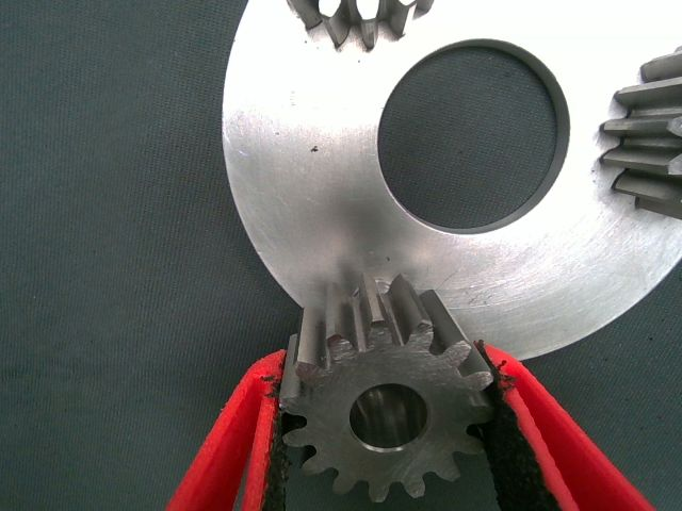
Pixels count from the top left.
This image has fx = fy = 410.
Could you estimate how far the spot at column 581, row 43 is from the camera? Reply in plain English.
The spot at column 581, row 43 sits about 0.099m away.

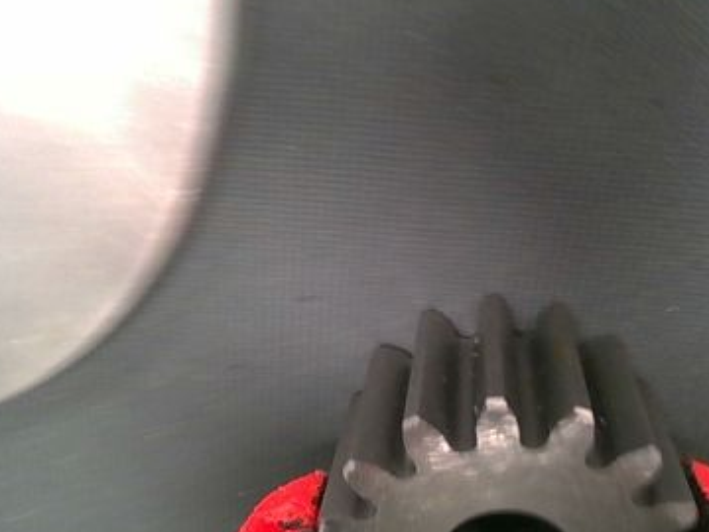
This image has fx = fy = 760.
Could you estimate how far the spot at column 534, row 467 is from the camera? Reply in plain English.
The spot at column 534, row 467 sits about 0.075m away.

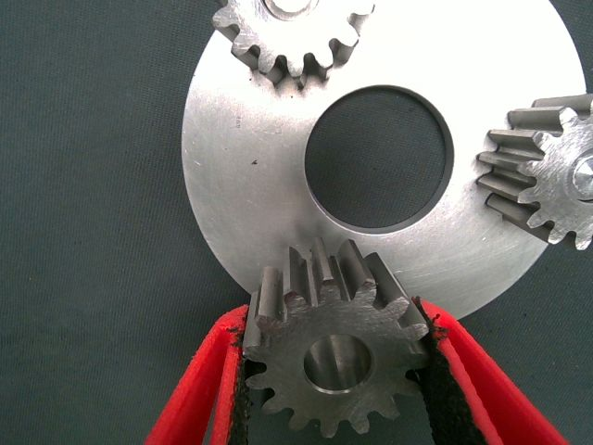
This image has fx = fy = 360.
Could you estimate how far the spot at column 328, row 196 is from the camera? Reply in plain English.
The spot at column 328, row 196 sits about 0.131m away.

